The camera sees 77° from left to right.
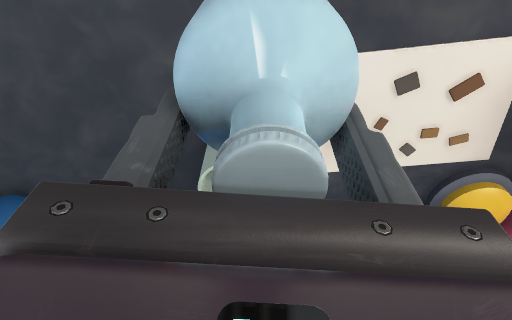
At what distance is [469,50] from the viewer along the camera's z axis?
297mm

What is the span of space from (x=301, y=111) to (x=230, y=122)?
0.03m

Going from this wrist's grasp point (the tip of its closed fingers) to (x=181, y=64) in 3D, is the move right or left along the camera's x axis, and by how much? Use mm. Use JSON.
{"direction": "left", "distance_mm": 30}

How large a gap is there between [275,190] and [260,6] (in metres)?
0.06

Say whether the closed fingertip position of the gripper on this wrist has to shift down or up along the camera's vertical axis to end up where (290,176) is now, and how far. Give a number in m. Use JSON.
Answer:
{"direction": "down", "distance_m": 0.028}

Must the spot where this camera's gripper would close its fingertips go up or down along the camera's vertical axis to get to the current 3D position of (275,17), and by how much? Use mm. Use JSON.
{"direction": "up", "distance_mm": 23}

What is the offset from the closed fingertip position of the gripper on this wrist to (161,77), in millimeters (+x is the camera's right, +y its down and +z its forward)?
(-95, -57, 156)

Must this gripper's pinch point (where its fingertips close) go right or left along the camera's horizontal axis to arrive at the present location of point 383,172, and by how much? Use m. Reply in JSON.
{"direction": "right", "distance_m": 0.041}

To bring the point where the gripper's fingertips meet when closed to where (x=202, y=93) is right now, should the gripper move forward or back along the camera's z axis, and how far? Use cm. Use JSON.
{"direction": "back", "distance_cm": 4.5}

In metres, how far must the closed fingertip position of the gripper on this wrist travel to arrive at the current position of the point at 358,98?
0.20

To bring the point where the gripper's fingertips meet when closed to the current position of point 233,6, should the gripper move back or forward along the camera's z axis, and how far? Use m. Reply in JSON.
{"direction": "back", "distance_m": 0.054}

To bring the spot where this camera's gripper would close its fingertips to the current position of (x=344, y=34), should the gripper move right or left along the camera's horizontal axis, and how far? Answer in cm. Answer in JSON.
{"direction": "right", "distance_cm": 2.9}

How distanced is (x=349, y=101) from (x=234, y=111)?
1.94 inches

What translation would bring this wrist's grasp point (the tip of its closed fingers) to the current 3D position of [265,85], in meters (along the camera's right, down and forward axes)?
(0.000, 0.000, -0.058)

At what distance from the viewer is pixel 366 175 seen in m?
0.11

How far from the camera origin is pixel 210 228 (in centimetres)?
6.9

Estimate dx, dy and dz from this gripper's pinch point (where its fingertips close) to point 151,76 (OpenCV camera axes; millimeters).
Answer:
(-105, -58, 156)

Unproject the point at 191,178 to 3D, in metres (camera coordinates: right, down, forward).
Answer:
(-0.079, 0.023, 0.395)

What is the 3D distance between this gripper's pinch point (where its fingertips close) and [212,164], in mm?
138

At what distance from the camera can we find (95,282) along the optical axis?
0.06 meters
